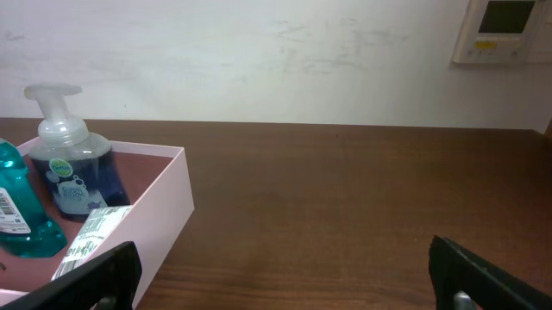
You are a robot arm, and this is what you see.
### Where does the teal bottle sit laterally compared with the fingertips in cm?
left: 24.6

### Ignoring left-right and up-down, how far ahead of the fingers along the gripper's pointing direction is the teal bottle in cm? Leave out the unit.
14.8

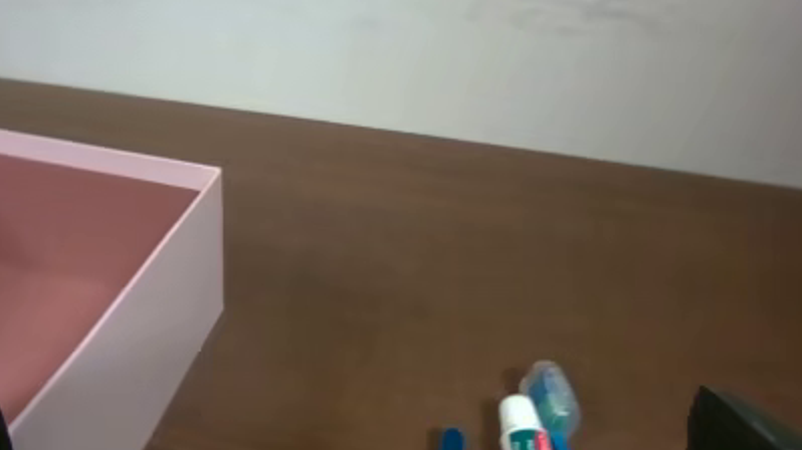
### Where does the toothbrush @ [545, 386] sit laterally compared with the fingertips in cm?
right: 10.6

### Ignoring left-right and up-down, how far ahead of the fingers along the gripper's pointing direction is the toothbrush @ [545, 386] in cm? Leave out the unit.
17.7

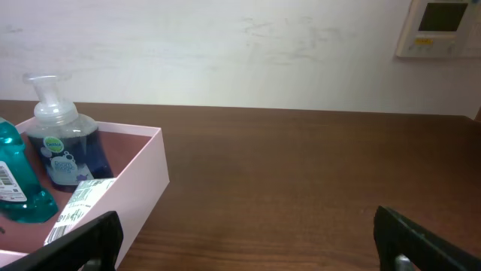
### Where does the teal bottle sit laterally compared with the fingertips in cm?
left: 24.6

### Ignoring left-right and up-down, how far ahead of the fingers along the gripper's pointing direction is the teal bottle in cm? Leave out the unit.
14.9

